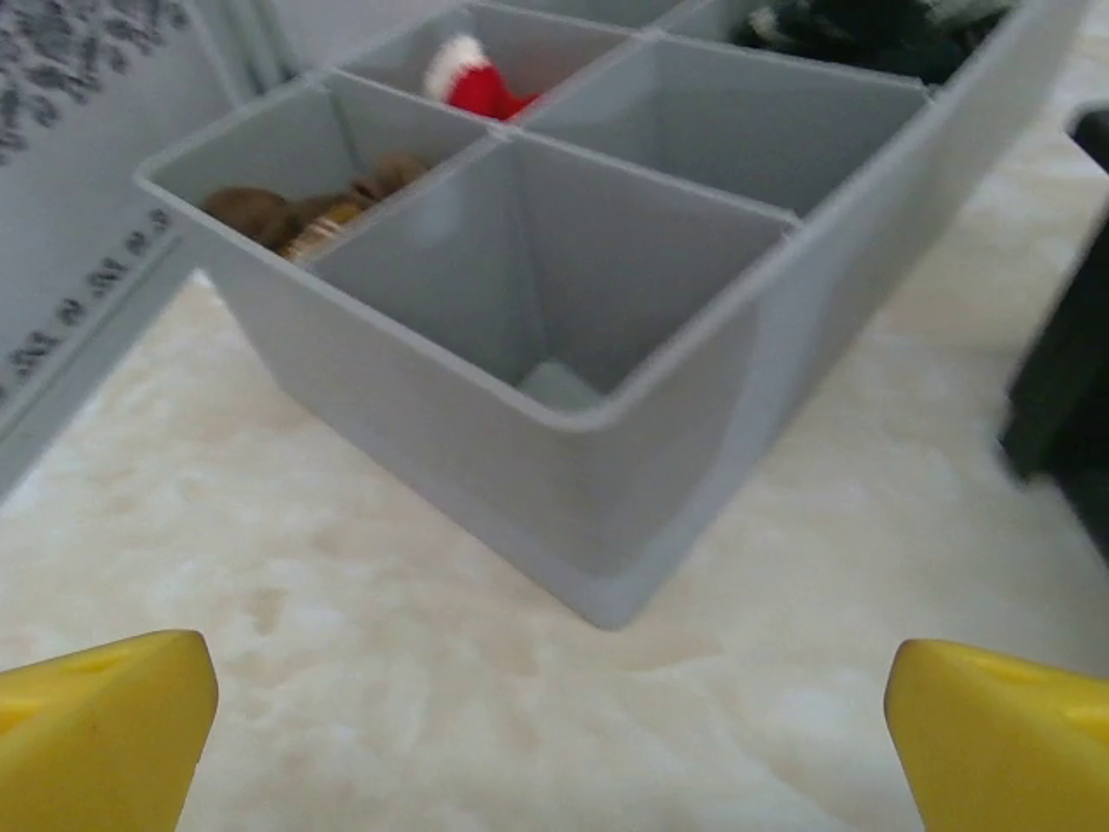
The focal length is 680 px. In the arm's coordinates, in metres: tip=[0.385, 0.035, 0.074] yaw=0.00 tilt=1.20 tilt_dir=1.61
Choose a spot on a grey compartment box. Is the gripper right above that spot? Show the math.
Grey compartment box: pixel (572, 470)
Going straight down, the gripper lands at: (579, 792)
Offset right in the image ≈ 0.004 m
Offset up in the image ≈ 0.030 m
Image right, in the arm's axes = (cos(yaw), sin(yaw)) = (cos(0.00), sin(0.00)) = (1.000, 0.000)
Image up, in the arm's axes = (-sin(yaw), cos(yaw)) = (0.000, 1.000)
Move = offset right · image right + offset up · image up = 0.004 · (1.000, 0.000) + 0.030 · (0.000, 1.000) = (0.004, 0.030) m
Target = tip + move = (0.385, 0.035) + (0.004, 0.030) = (0.389, 0.065) m
Length of the move = √(0.004² + 0.030²) = 0.030 m
Lined up (within 0.02 m)? 0.030 ≥ 0.02, so no
